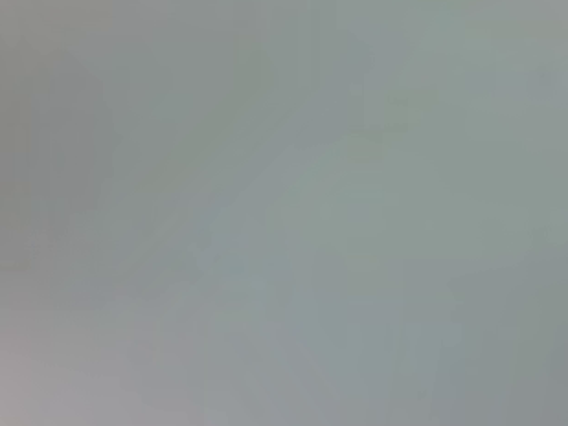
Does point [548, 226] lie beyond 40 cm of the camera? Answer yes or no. no
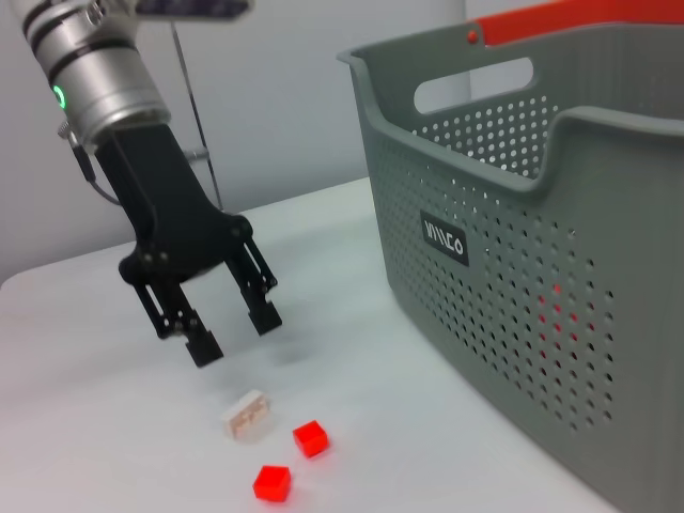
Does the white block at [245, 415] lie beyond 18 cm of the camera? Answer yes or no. yes
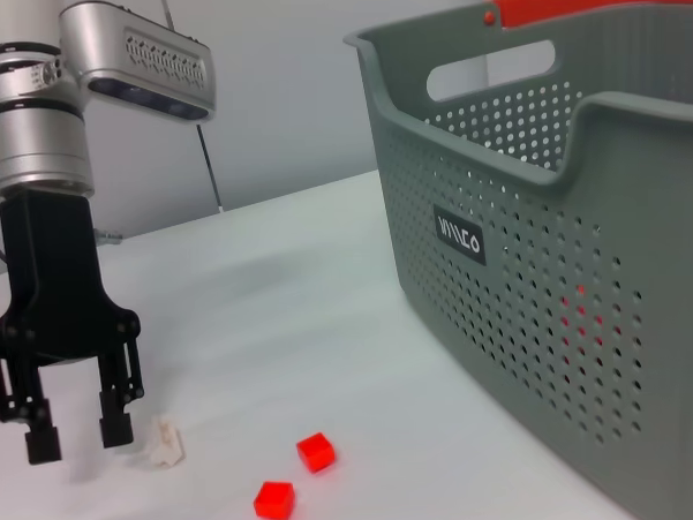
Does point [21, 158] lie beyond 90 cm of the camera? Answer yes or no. no
